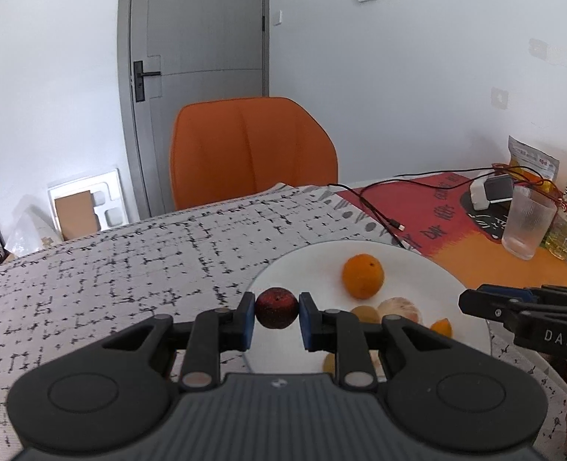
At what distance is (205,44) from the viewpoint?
4.125ft

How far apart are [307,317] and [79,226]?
165.9cm

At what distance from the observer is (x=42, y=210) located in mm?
1164

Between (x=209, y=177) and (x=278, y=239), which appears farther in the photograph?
(x=209, y=177)

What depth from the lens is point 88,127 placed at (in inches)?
45.28

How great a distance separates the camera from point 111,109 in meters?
1.175

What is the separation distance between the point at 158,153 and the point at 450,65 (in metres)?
1.462

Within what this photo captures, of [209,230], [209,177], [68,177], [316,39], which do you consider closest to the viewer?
[209,230]

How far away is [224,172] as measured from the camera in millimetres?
661

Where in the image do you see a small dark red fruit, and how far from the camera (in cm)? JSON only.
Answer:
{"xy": [277, 307], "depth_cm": 13.1}

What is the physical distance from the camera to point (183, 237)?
0.351m

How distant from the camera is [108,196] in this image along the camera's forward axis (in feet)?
4.415

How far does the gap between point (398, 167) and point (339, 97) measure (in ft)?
1.365

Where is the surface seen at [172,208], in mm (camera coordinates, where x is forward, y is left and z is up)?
(1600, 682, 139)

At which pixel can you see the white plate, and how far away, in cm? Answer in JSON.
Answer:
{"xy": [304, 262], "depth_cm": 26.4}

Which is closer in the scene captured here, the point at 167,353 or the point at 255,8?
the point at 167,353

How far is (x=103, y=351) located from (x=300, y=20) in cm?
152.5

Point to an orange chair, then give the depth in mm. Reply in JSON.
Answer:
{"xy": [252, 149], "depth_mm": 727}

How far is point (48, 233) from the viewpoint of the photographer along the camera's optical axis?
3.577 feet

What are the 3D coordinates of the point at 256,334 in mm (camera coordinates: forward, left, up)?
(189, 19, -75)

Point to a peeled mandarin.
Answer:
(399, 311)
